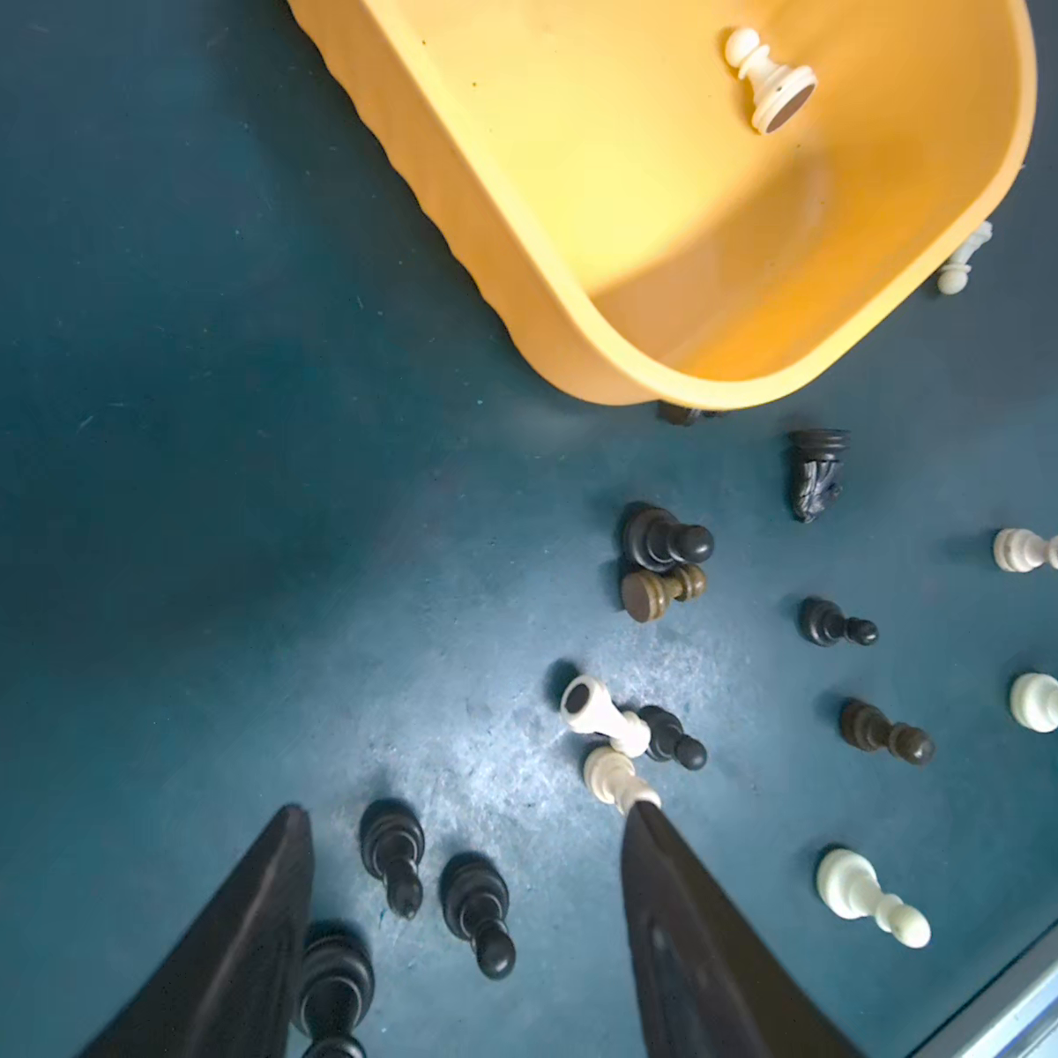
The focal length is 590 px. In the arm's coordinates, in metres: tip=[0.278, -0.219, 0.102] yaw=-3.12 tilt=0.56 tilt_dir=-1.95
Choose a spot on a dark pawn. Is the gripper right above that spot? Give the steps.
Dark pawn: at (474, 890)
Going straight down, the gripper lands at: (396, 704)
Gap right in the picture: about 0.023 m
Gap up in the picture: about -0.053 m
Picture right, in the arm's axes = (cos(yaw), sin(yaw)) = (cos(-3.12), sin(-3.12)) = (-1.000, -0.022)
Picture up, in the arm's axes = (-sin(yaw), cos(yaw)) = (0.022, -1.000)
Move = gap right * picture right + gap up * picture up = 0.023 * (-1.000, -0.022) + (-0.053) * (0.022, -1.000) = (-0.024, 0.052) m
Goal = tip + move = (0.278, -0.219) + (-0.024, 0.052) = (0.254, -0.167) m
Distance to move = sqrt((-0.024)^2 + 0.052^2) = 0.057 m
Lined up (within 0.02 m)? 0.057 >= 0.02, so no
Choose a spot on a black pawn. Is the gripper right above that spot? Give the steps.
Black pawn: at (680, 747)
Going straight down, the gripper lands at: (396, 704)
Gap right in the picture: about 0.086 m
Gap up in the picture: about -0.014 m
Picture right, in the arm's axes = (cos(yaw), sin(yaw)) = (cos(-3.12), sin(-3.12)) = (-1.000, -0.022)
Picture up, in the arm's axes = (-sin(yaw), cos(yaw)) = (0.022, -1.000)
Move = gap right * picture right + gap up * picture up = 0.086 * (-1.000, -0.022) + (-0.014) * (0.022, -1.000) = (-0.086, 0.012) m
Goal = tip + move = (0.278, -0.219) + (-0.086, 0.012) = (0.192, -0.207) m
Distance to move = sqrt((-0.086)^2 + 0.012^2) = 0.087 m
Lined up (within 0.02 m)? 0.087 >= 0.02, so no
